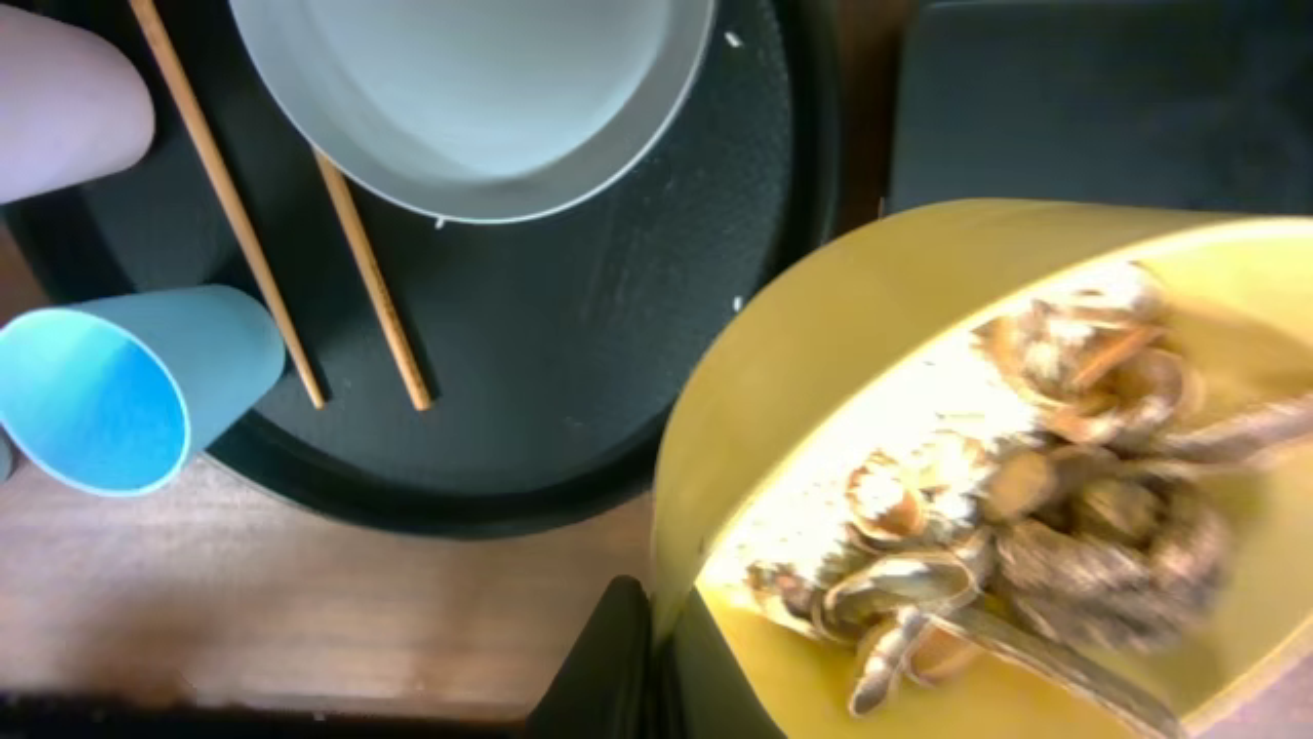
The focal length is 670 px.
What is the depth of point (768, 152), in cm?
27.7
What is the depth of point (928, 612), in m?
0.115
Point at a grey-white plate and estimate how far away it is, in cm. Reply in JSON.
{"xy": [485, 105], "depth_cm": 28.0}
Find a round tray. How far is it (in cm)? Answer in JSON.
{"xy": [567, 308], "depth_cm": 31.0}
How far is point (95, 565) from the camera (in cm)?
39.6
